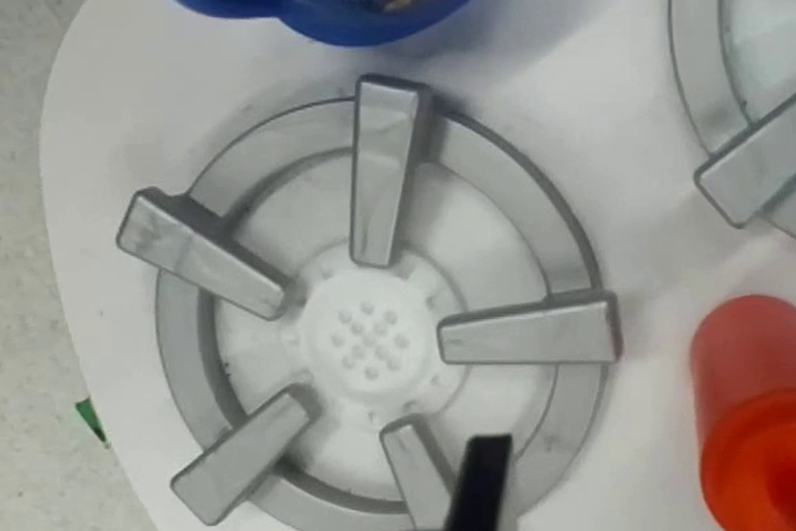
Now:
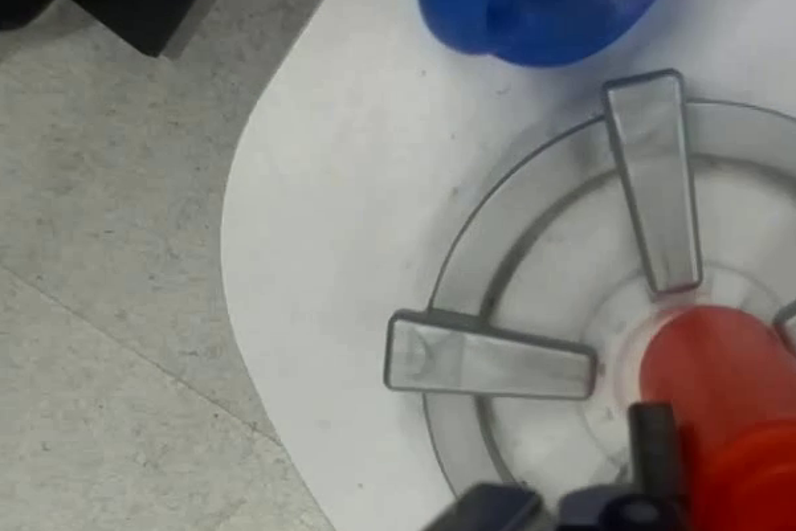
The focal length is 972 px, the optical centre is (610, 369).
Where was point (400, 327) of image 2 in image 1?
[141, 202]
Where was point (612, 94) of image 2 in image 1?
[365, 86]
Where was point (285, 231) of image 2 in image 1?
[104, 82]
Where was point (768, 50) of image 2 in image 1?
[534, 100]
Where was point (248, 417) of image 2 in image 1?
hidden
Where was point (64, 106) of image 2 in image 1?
out of view
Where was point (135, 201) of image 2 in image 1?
out of view
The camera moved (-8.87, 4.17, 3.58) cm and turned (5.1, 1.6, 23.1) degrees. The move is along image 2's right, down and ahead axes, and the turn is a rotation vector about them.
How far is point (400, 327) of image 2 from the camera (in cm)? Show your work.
Same point in image 1: (141, 202)
Lens distortion: small
With the camera's turn undone = (141, 202) rotated by (-5.1, -1.6, -23.1) degrees = (98, 490)
Disparity in x = 98 - 400 = -302 px
Pixels from centre = 98 - 610 = -512 px
Depth = (focal length * move right - pixels from centre * move ahead) / disparity = (972 * (-8.87) - (-512) * 3.58) / (-302) = (-8621.64 - (-1832.96)) / (-302) = -6788.68 / (-302) = 22.5 cm
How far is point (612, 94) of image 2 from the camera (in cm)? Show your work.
Same point in image 1: (365, 86)
Lens distortion: small
With the camera's turn undone = (365, 86) rotated by (-5.1, -1.6, -23.1) degrees = (267, 296)
Disparity in x = 267 - 612 = -345 px
Pixels from centre = 267 - 610 = -343 px
Depth = (focal length * move right - pixels from centre * move ahead) / disparity = (972 * (-8.87) - (-343) * 3.58) / (-345) = (-8621.64 - (-1227.94)) / (-345) = -7393.7 / (-345) = 21.4 cm
